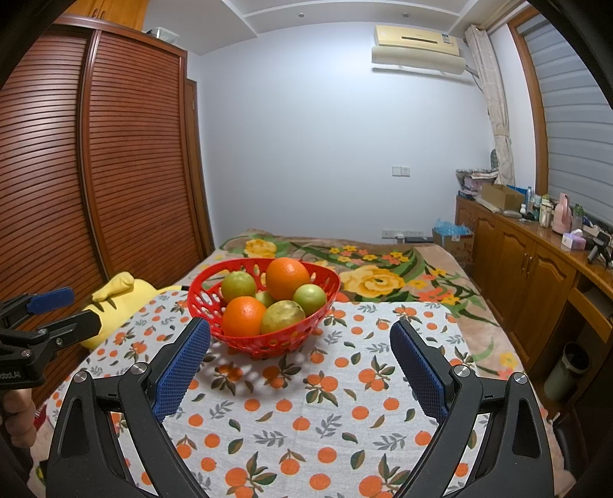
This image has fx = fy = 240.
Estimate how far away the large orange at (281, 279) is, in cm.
41.9
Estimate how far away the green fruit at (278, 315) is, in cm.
31.8
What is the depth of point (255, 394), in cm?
27.3
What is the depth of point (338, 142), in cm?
192.9
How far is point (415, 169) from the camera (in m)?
1.869
